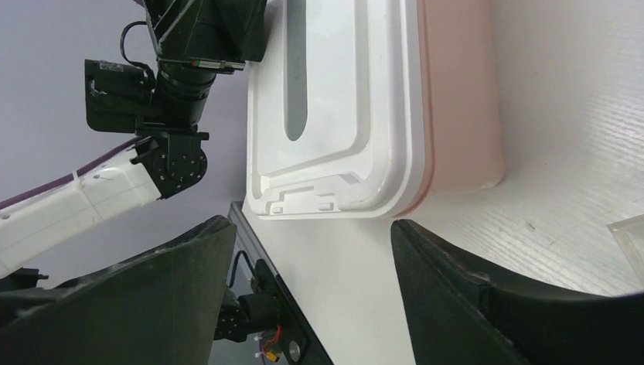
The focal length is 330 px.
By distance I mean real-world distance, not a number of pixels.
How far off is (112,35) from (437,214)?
0.535m

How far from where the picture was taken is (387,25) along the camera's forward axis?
0.599 feet

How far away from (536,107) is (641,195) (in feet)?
0.300

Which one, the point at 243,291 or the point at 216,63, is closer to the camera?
the point at 216,63

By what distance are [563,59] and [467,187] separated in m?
0.126

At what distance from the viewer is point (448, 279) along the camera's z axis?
83mm

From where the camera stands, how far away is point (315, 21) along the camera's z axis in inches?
9.73

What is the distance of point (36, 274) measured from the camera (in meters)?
0.377

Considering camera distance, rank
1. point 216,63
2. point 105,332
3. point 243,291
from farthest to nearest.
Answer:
1. point 243,291
2. point 216,63
3. point 105,332

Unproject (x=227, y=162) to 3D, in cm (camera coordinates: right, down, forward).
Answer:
(-20.4, -4.4, 71.9)

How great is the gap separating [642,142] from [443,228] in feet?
0.519

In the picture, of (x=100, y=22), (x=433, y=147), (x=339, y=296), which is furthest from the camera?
(x=100, y=22)

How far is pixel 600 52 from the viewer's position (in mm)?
234

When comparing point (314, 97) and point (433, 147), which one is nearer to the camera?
point (433, 147)

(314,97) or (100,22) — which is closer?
(314,97)

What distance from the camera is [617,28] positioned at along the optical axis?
0.746ft

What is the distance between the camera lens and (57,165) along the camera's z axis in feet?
1.797

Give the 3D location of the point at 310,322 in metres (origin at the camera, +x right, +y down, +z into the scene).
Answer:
(-0.017, 0.210, 0.497)

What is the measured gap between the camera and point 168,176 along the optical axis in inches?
14.40

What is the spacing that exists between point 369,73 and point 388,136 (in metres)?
0.045

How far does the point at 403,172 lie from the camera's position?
179mm

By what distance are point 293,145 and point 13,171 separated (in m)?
0.538

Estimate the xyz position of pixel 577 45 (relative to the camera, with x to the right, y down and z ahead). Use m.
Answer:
(0.188, -0.101, 0.245)
